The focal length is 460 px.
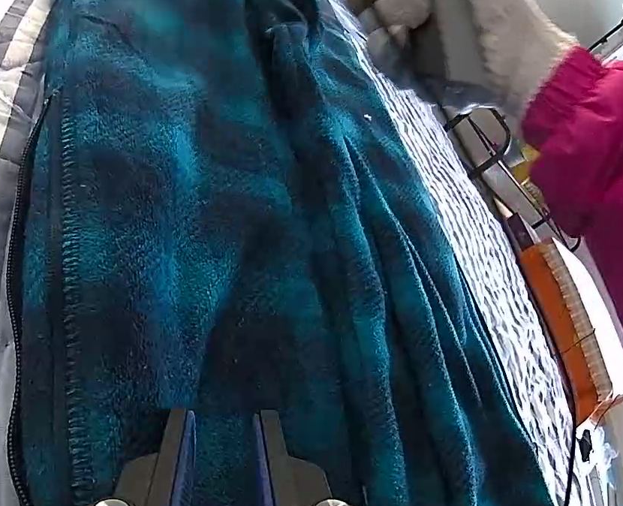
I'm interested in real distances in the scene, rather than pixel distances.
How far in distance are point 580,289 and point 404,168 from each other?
1.783 metres

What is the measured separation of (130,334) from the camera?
4.53 inches

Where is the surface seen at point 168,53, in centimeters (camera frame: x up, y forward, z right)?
(10.0, 20.4, -6.5)

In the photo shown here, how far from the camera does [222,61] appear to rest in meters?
0.232

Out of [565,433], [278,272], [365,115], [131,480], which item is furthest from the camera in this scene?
[565,433]

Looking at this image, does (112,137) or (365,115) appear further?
(365,115)

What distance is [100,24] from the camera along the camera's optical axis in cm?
18.4

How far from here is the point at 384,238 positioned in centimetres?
24.2

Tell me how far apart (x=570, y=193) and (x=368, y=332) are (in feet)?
0.460

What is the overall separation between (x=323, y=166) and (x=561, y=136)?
0.430 ft

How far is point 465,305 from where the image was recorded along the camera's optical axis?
0.975 feet

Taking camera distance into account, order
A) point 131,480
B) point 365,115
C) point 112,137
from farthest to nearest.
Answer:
point 365,115 → point 112,137 → point 131,480

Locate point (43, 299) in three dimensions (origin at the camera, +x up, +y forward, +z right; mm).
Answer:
(-11, 109, -72)

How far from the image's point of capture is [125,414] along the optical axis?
0.103 metres

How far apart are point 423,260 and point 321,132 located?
10.6cm

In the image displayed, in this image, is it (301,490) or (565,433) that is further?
(565,433)

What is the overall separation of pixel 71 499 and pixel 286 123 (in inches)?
8.18

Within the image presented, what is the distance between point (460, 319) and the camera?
0.279 m

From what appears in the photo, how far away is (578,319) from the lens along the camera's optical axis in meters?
1.655

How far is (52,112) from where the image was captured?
0.479 feet

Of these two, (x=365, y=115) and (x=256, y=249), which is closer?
(x=256, y=249)

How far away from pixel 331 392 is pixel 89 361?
0.314ft

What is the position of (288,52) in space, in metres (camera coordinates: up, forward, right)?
(0.123, 0.264, -0.010)
